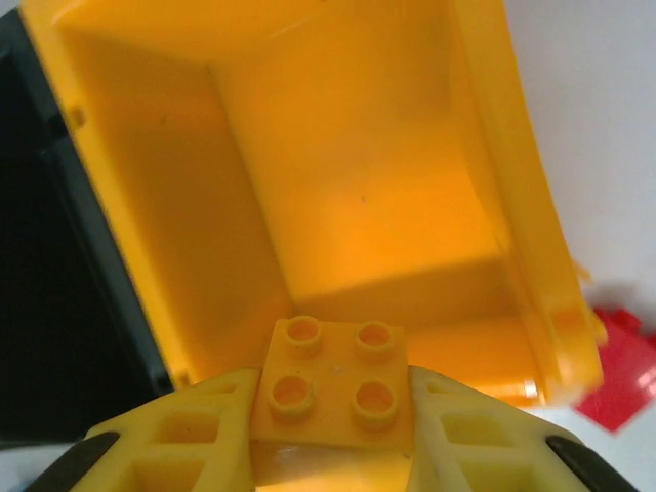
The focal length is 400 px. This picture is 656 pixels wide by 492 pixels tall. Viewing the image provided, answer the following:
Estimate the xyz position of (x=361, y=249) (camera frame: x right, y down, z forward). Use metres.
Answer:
(0.016, 0.002, 0.182)

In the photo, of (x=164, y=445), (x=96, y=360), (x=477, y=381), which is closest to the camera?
(x=164, y=445)

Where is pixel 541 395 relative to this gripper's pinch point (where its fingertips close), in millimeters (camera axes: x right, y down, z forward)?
(70, 16, 38)

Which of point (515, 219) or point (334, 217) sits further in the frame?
point (334, 217)

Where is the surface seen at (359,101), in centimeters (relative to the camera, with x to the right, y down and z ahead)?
(1.4, -5.9, 16.5)

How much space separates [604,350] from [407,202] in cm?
9.4

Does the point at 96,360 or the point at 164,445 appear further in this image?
the point at 96,360

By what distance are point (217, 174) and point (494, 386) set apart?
13.1cm

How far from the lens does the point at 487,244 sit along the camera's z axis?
16.6 centimetres

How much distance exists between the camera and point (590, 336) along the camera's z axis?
3.56 inches

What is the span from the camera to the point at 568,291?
8.9cm

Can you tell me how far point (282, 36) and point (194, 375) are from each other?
137 mm

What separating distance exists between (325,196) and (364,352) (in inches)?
4.35

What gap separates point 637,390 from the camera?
151 mm

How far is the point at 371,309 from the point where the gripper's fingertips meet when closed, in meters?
0.10

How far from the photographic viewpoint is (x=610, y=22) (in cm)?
13.7

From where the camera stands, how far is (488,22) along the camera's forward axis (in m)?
0.08

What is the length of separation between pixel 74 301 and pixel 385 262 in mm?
182

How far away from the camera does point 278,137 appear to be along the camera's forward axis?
0.18 meters

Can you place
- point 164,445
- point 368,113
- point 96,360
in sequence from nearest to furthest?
point 164,445 → point 368,113 → point 96,360

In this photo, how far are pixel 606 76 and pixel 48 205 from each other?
0.879 feet

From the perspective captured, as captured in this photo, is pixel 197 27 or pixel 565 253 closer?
pixel 565 253

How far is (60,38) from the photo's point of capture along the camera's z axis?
0.376 ft

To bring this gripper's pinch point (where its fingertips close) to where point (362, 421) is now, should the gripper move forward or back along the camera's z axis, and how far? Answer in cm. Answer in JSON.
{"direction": "back", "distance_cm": 2.5}

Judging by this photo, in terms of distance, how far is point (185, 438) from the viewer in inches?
2.71

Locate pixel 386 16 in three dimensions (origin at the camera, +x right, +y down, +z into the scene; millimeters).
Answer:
(24, -88, 154)

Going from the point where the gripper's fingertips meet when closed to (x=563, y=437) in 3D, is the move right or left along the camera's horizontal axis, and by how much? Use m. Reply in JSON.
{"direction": "right", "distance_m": 0.036}
